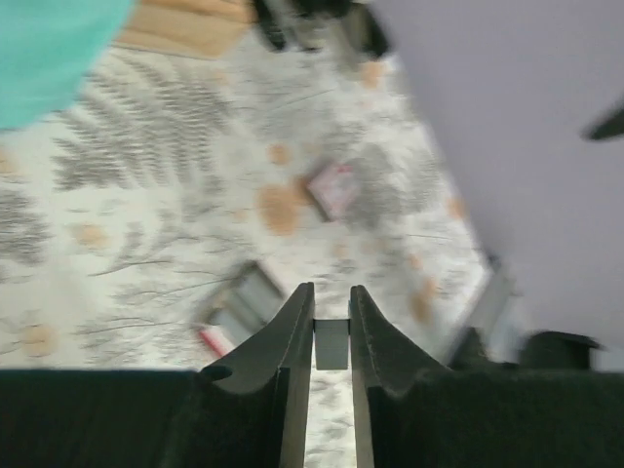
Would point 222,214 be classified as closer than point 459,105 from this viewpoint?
Yes

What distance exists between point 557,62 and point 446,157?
211mm

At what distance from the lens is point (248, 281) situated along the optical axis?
31.1cm

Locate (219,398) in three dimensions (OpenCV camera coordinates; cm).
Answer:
(-0.8, 1.5, 3.9)

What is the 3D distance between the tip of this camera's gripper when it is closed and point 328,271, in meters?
0.240

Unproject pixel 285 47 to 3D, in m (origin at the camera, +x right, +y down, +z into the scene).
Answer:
(-0.027, -0.190, 0.430)

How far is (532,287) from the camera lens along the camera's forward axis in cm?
71.1

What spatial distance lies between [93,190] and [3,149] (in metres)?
0.046

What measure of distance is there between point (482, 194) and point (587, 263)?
20.0cm

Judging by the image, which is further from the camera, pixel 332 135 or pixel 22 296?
pixel 332 135

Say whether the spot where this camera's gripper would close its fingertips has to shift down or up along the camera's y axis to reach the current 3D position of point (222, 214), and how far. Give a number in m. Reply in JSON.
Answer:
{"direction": "up", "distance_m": 0.035}

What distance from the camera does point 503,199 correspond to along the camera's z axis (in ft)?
2.236

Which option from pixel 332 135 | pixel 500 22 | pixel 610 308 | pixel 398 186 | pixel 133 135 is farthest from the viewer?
pixel 610 308

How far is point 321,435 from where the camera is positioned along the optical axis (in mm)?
327

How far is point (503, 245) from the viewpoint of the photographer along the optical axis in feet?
2.335

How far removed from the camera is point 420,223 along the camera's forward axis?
0.546 m

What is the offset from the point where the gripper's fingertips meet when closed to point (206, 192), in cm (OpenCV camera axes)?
(-8.5, -5.1, 16.6)

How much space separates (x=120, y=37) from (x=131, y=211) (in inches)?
4.72

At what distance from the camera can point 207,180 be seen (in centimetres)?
31.9

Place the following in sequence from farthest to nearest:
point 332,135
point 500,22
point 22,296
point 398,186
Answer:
point 500,22, point 398,186, point 332,135, point 22,296

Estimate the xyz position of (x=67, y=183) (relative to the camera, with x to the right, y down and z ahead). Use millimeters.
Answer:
(-139, -29, 248)

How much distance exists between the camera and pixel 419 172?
23.06 inches

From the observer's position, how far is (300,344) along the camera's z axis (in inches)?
3.67

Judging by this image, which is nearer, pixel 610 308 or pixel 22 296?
pixel 22 296

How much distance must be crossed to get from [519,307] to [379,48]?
0.522 m

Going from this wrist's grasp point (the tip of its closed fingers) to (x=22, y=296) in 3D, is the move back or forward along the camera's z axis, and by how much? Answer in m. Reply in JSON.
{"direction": "forward", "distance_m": 0.069}

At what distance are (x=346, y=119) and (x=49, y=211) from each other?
33.0cm
